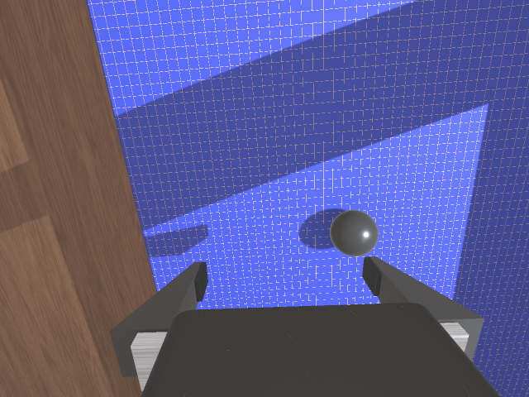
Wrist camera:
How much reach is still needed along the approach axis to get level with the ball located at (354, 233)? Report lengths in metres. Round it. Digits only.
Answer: 0.08
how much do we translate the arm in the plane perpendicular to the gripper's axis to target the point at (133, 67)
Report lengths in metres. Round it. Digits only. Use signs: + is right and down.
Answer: (-0.11, -0.11)
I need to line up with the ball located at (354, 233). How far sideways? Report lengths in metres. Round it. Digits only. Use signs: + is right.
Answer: 0.06
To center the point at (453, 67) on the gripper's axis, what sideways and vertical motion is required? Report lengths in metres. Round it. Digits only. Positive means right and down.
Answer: (0.14, -0.11)
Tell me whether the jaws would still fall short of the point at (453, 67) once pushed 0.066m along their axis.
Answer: Yes.
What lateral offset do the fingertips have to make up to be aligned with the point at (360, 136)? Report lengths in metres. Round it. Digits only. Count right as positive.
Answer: 0.07
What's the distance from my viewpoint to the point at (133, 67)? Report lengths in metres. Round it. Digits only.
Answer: 0.21
